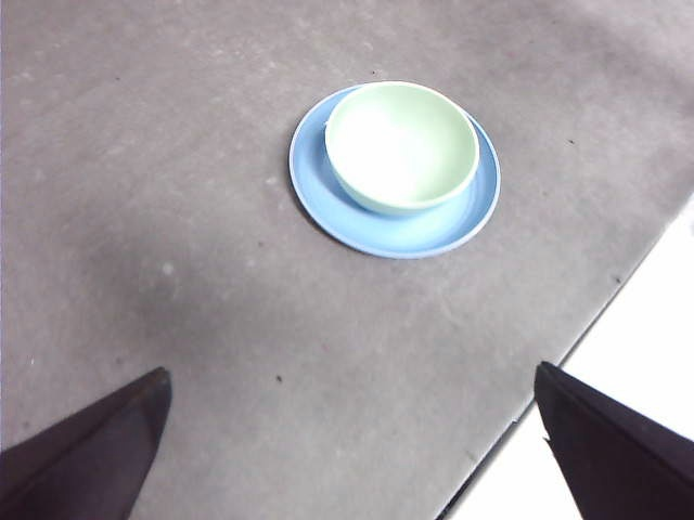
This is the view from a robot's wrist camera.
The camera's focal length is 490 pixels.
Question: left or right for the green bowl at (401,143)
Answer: Right

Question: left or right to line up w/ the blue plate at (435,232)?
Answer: Right

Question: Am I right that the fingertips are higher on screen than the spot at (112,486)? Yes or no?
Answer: Yes

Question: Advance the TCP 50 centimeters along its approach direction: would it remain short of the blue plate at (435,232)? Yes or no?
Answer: No

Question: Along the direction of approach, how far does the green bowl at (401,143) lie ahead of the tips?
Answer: Approximately 409 millimeters

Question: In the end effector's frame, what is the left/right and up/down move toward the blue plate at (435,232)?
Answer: 73 millimeters to the right, 63 millimeters down

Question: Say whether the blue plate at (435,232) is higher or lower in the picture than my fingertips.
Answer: Higher

